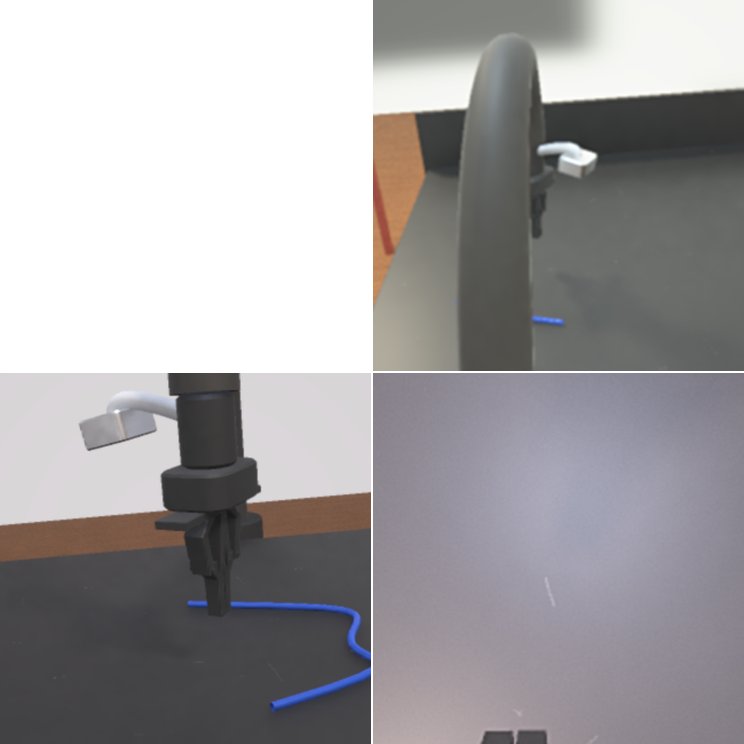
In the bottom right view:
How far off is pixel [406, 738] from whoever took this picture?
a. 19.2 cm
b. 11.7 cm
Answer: a.
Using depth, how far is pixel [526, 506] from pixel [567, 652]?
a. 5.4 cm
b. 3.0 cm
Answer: a.
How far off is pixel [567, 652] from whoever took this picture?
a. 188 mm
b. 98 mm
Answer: a.
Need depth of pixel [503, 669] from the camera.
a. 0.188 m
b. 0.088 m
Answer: a.
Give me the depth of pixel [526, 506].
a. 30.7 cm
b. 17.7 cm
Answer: b.
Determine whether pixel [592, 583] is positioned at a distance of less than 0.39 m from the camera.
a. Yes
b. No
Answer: a.
